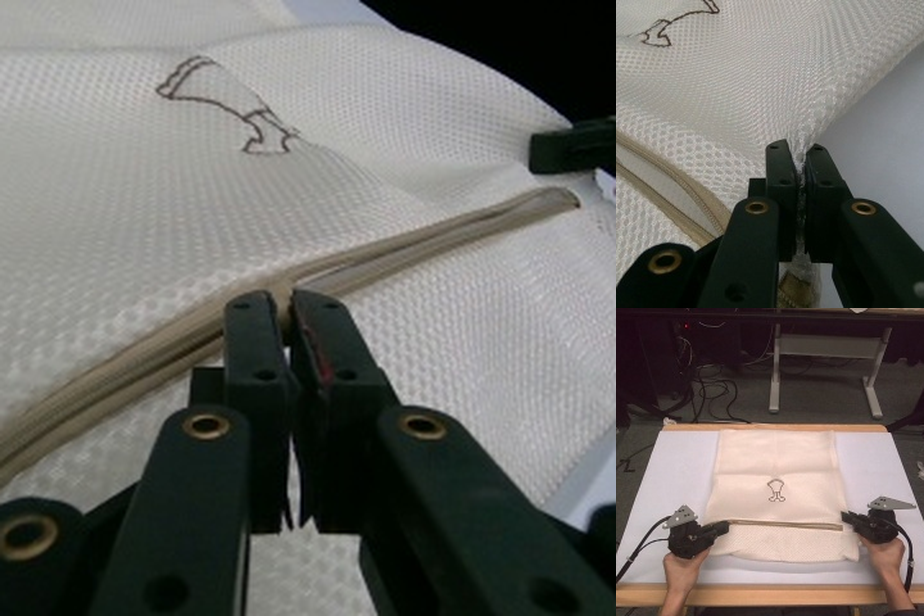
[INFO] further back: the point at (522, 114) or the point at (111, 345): point at (522, 114)
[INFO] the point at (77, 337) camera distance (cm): 12.9
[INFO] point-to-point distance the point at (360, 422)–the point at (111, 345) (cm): 7.5
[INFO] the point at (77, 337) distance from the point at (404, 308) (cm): 11.2
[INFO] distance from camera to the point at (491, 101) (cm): 33.3
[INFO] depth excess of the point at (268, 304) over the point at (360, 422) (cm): 3.2
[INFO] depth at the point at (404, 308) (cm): 19.8
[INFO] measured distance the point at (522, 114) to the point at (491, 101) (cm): 1.9
